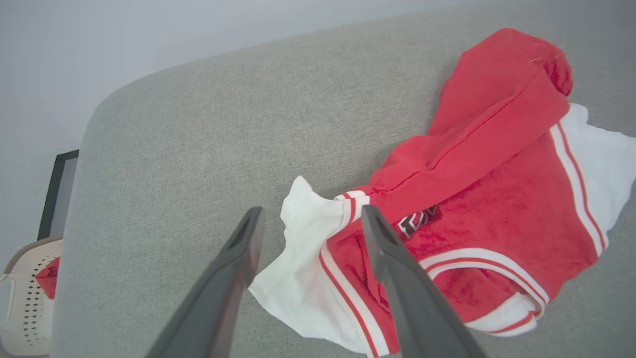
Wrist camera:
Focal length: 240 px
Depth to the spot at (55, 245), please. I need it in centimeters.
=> approximately 51 centimeters
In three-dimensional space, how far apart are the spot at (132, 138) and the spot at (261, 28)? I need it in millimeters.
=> approximately 340 millimeters
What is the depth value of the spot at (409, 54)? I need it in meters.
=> approximately 0.31 meters
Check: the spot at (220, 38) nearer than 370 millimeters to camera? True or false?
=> false
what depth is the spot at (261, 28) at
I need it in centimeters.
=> approximately 50 centimeters
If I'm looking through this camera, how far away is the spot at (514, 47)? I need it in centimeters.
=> approximately 22 centimeters
